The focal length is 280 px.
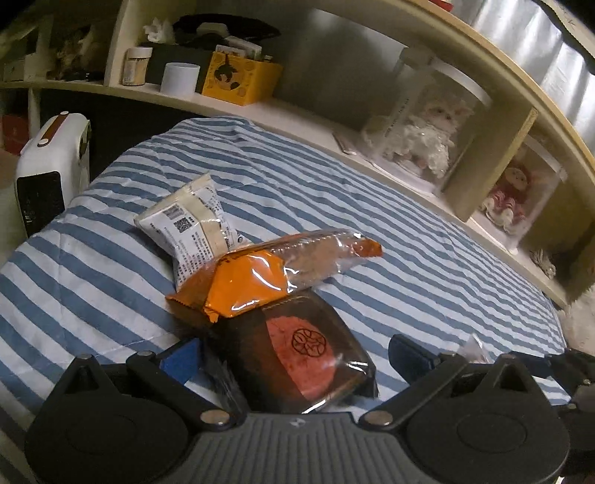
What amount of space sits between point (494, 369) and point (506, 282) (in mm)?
412

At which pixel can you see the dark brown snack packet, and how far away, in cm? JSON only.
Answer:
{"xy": [298, 350], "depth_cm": 13.8}

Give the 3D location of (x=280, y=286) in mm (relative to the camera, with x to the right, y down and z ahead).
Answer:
(-8, 8, 146)

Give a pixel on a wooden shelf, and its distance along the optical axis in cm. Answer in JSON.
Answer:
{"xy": [480, 164], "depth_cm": 37.4}

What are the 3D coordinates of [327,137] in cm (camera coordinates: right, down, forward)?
(5.4, -23.1, 43.5)

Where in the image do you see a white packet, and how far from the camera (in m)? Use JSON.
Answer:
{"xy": [193, 223], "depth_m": 0.163}

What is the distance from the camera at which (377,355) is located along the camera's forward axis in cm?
19.1

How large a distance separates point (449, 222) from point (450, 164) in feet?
0.350

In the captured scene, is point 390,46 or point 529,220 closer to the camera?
point 529,220

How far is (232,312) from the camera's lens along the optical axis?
0.415 ft

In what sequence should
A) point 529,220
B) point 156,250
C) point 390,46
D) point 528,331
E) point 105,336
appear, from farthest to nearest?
1. point 390,46
2. point 529,220
3. point 528,331
4. point 156,250
5. point 105,336

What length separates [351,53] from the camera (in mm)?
494

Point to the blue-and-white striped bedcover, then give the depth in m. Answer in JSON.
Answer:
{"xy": [372, 209], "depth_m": 0.315}

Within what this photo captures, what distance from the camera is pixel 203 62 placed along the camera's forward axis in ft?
1.221

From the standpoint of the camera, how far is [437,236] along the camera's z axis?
34.6 cm

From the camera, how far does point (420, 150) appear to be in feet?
1.270

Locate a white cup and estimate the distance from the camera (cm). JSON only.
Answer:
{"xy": [179, 77], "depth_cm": 35.9}

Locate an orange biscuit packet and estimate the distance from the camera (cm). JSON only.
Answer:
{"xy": [275, 272], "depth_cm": 14.7}

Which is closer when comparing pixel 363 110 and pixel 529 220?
pixel 529 220

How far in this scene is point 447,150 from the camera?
1.277ft

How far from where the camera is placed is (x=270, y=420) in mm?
60

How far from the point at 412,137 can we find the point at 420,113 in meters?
0.048

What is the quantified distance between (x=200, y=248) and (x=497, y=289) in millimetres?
403
